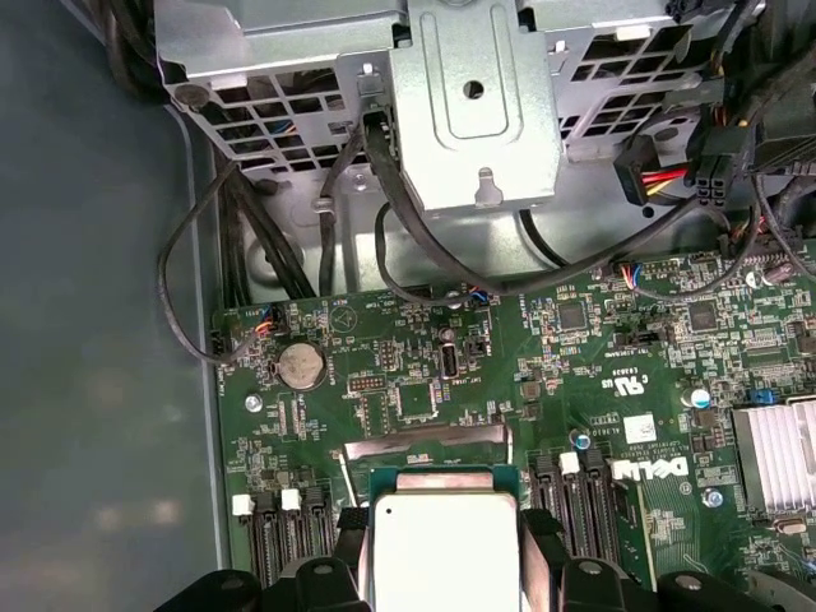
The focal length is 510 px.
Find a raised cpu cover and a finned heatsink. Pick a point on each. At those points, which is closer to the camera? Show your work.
Raised cpu cover: pixel (467, 436), depth ≈ 17.7 cm
Finned heatsink: pixel (777, 454), depth ≈ 20.7 cm
Compare the depths: 17.7 < 20.7
Closer to the camera: raised cpu cover
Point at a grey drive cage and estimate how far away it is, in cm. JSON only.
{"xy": [472, 115], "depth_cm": 15.2}
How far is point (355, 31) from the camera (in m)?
0.158
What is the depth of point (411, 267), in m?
0.245
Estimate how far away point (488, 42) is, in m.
0.154
